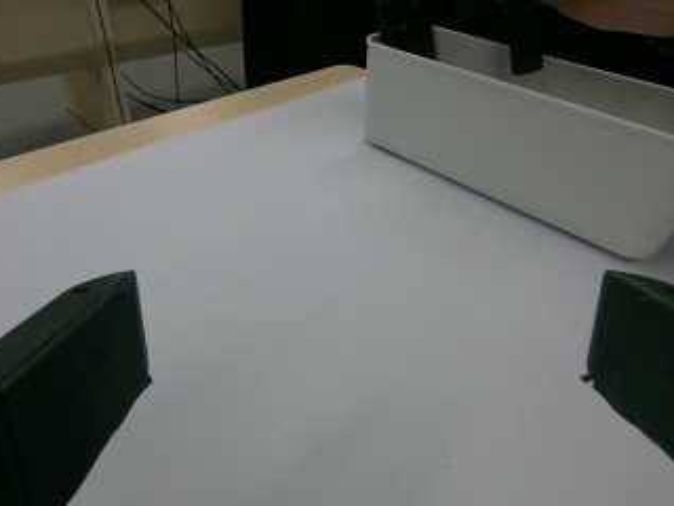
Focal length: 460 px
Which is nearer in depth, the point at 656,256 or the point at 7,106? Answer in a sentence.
Of the point at 656,256 and the point at 7,106, nearest the camera position is the point at 656,256.
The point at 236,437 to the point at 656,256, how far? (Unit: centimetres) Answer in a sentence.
The point at 236,437 and the point at 656,256 are 33.1 centimetres apart.
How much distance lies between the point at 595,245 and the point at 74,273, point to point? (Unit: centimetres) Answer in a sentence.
The point at 74,273 lies at a distance from the point at 595,245 of about 36.8 centimetres.
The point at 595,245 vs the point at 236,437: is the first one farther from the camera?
yes
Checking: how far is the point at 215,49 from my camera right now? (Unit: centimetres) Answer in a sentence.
In camera coordinates, the point at 215,49 has a depth of 183.1 centimetres.
